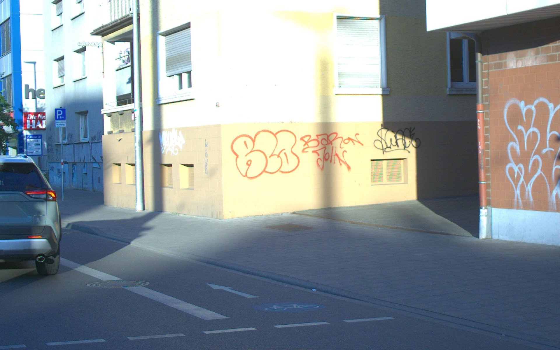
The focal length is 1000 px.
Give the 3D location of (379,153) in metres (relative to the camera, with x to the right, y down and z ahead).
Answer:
(2.38, -0.42, 23.49)

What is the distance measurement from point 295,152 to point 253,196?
55.6 inches

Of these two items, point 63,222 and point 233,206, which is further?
point 233,206

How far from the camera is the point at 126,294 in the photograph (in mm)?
11473

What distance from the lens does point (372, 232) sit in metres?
17.8

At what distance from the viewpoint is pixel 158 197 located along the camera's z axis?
26922 mm

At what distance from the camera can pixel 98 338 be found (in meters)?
8.51

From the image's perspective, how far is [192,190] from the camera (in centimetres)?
2437

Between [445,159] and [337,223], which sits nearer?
[337,223]

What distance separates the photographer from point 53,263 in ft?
44.0

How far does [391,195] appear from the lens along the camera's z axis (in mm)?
23655

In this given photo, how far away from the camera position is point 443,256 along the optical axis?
45.6ft

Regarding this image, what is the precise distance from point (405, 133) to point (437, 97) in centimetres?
130

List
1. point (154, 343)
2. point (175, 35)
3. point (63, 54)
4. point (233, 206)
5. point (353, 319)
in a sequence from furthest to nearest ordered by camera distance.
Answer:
point (63, 54) > point (175, 35) > point (233, 206) > point (353, 319) > point (154, 343)

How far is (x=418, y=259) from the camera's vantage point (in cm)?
1371

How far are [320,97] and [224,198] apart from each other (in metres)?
3.20

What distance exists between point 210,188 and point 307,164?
2344 mm

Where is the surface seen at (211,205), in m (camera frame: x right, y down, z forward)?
(-1.55, 0.78, 23.19)

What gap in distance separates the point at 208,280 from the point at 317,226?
22.4 feet

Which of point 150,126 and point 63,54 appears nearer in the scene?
point 150,126

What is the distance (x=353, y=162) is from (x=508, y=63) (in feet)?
26.4

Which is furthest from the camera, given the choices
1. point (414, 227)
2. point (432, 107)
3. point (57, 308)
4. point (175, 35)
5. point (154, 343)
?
point (175, 35)

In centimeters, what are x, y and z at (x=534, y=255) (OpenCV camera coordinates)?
(343, 112, 1337)
